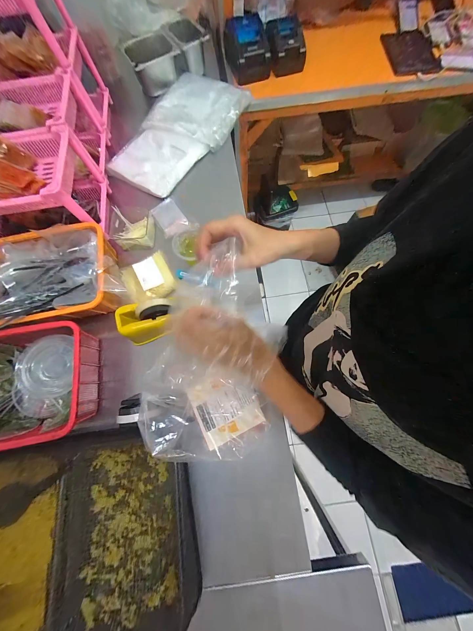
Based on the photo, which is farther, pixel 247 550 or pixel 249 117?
pixel 249 117

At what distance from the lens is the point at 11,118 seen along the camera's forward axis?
48.5cm

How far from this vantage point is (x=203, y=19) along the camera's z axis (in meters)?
0.862

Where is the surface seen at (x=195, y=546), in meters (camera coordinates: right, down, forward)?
(-0.081, 0.462, 0.427)

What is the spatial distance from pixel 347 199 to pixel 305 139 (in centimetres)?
63.6

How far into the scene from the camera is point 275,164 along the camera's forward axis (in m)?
1.153

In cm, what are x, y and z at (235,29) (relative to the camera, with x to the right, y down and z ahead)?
(-0.5, -99.3, 70.1)

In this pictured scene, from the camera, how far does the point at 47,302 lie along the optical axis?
462mm

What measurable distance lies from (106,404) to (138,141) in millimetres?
792

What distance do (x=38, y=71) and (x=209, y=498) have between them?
1.235m

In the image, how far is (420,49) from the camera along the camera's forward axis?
0.773 meters

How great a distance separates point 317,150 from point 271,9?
559mm

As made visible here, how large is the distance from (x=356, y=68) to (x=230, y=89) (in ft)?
2.550

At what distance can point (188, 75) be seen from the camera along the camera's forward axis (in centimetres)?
76.1

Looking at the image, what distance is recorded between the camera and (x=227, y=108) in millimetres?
675

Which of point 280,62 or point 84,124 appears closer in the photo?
point 84,124

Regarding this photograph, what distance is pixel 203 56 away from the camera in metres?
0.708

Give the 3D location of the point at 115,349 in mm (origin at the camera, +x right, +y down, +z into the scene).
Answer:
(-321, 89, 559)

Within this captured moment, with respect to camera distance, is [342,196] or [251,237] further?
[342,196]

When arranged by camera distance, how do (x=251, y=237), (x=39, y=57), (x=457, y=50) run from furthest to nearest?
(x=457, y=50), (x=39, y=57), (x=251, y=237)

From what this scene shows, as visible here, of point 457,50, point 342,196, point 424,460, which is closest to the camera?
point 424,460

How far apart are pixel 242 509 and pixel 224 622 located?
0.863 ft

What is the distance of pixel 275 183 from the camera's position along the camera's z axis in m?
1.252
